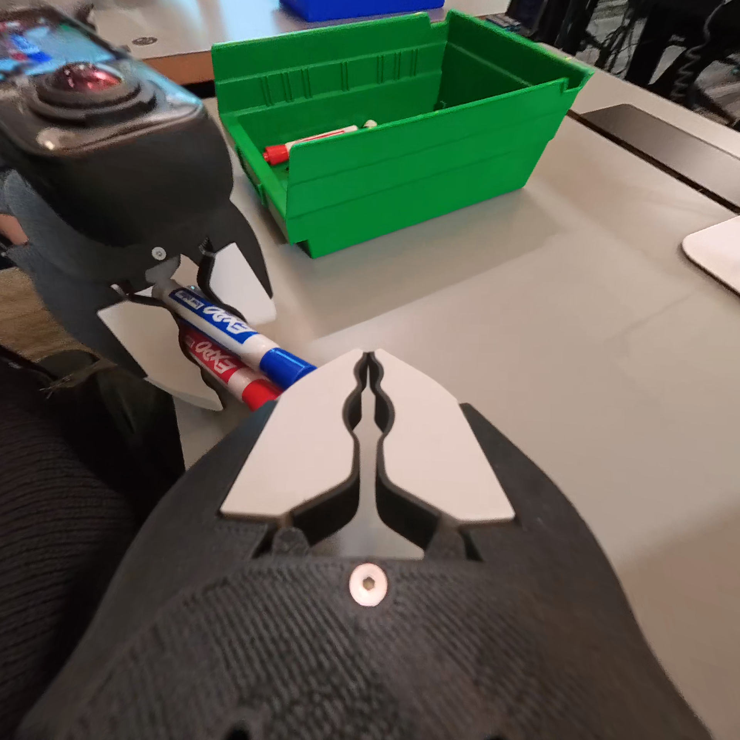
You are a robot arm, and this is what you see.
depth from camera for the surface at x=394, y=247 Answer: ~30.6 cm
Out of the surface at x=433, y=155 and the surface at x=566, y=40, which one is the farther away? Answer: The surface at x=566, y=40
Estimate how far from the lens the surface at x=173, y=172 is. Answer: ~7.7 cm
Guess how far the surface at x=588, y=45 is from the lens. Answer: ~217.2 cm
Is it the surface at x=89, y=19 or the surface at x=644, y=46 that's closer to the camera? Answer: The surface at x=89, y=19
